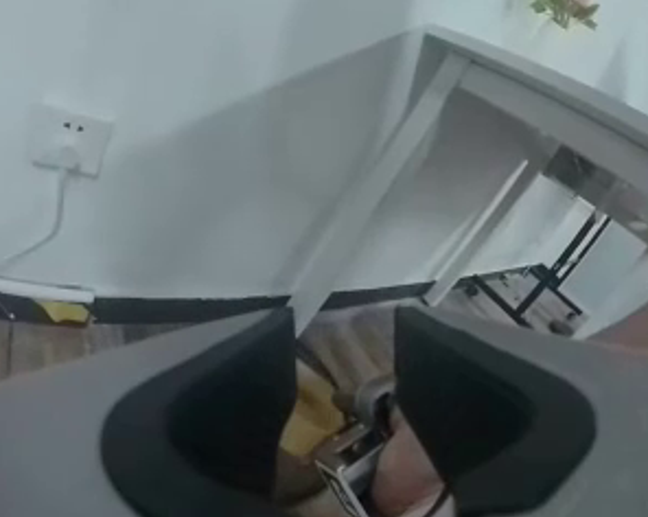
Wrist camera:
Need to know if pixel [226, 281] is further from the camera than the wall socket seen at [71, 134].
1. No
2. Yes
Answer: 2
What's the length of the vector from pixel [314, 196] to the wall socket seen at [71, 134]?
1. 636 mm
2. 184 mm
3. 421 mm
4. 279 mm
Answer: 3
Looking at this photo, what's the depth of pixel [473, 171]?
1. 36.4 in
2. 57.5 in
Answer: 1
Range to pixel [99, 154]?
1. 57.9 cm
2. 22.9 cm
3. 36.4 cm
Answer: 3
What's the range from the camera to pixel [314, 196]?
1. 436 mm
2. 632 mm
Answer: 2
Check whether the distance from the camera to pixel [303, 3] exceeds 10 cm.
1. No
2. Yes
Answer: 2
